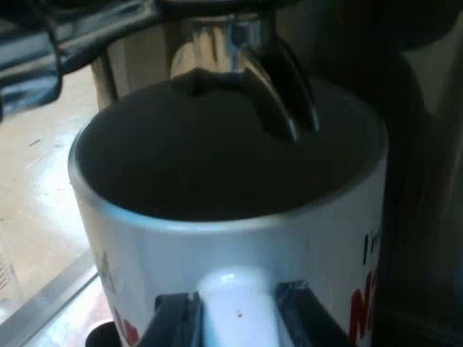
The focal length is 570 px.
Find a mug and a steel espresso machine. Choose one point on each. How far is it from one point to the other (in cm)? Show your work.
Mug: at (172, 225), depth ≈ 12.0 cm
Steel espresso machine: at (205, 54), depth ≈ 13.6 cm
Difference in the image plane ≈ 4.0 cm
Depth difference = 13.6 - 12.0 = 1.6 cm
Straight-line distance = √(difference in the image plane² + depth difference²) = √(4.0² + 1.6²) = 4.3 cm
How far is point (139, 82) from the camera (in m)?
0.21
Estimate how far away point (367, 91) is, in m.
0.17
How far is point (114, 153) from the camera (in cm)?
16.1
